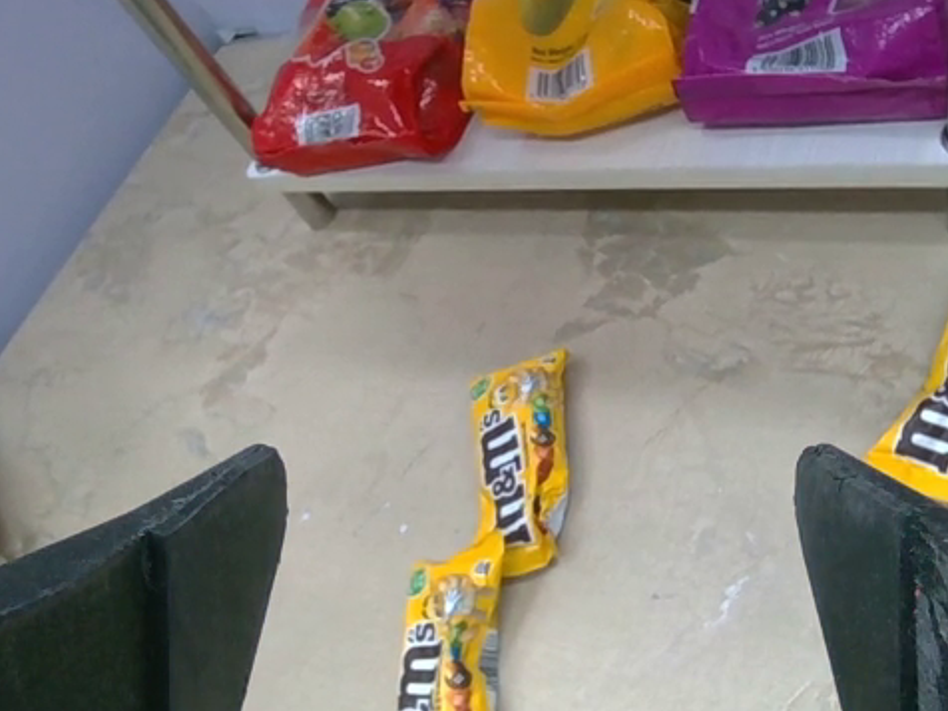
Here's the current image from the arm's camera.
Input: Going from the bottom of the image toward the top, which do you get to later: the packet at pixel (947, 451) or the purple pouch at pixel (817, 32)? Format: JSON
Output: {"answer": "the purple pouch"}
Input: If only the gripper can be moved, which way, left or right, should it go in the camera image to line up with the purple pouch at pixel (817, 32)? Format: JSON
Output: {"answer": "right"}
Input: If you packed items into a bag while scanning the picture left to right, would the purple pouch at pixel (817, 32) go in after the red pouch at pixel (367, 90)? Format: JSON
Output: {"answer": "yes"}
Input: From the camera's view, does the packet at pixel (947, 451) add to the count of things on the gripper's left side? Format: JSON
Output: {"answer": "no"}
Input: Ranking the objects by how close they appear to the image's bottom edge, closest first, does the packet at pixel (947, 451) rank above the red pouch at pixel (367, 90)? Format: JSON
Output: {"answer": "yes"}
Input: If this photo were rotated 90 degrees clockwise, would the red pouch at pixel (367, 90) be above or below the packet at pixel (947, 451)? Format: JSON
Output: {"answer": "above"}
